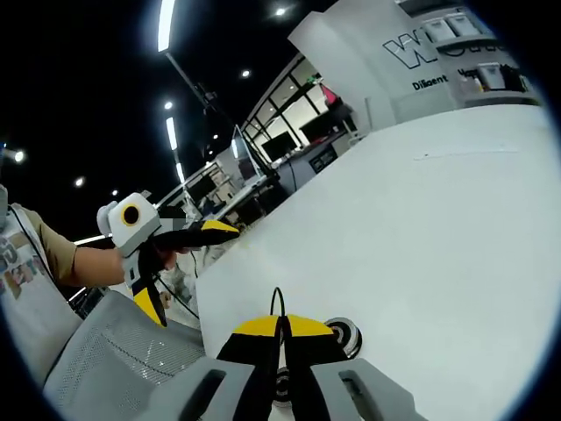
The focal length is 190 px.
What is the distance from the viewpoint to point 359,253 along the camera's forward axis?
230 mm

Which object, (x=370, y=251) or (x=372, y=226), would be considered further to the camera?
(x=372, y=226)

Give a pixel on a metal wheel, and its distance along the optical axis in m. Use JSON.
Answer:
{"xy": [344, 334], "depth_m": 0.130}

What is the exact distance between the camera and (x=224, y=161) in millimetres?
4180

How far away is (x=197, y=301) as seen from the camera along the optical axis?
38.5 centimetres

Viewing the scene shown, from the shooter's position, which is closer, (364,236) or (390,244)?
(390,244)

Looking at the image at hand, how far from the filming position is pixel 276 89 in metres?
3.023

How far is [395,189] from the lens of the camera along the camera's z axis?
0.977ft

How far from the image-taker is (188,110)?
7.548ft

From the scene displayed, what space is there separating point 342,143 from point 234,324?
83.93 inches

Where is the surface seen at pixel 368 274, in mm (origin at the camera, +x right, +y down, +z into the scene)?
(99, 60, 192)

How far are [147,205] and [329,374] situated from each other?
0.254 metres

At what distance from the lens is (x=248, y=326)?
0.081 meters

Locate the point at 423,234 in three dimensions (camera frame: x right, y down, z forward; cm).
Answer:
(17.3, 1.5, 17.9)

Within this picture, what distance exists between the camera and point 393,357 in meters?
0.099

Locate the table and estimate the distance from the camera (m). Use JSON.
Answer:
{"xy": [421, 246], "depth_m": 0.171}

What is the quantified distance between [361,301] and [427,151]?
410 millimetres

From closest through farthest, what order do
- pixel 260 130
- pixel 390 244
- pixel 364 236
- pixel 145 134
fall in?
pixel 390 244 → pixel 364 236 → pixel 145 134 → pixel 260 130

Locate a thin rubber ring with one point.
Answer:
[277, 303]

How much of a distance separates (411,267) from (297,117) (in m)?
3.696
